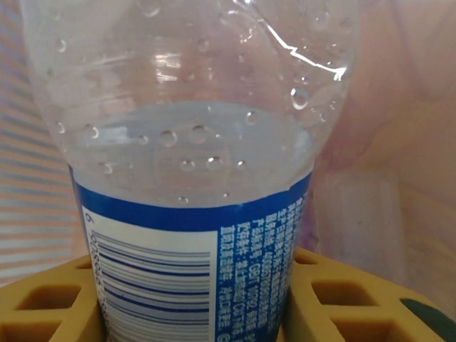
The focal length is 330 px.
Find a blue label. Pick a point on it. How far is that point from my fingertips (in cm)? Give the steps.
Where the fingertips would meet: at (195, 264), depth ≈ 9.3 cm
Blue label: at (182, 273), depth ≈ 5.4 cm
Forward = object depth - fingertip depth = 5.4 - 9.3 = -3.9 cm
Right of the fingertips ≈ -0.3 cm
Down from the fingertips ≈ -1.3 cm
Total distance = sqrt(forward^2 + right^2 + down^2) = sqrt((-3.9)^2 + (-0.3)^2 + (-1.3)^2) = 4.1 cm
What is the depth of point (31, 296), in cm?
6.6
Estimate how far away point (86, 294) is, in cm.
6.8
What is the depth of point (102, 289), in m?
0.062
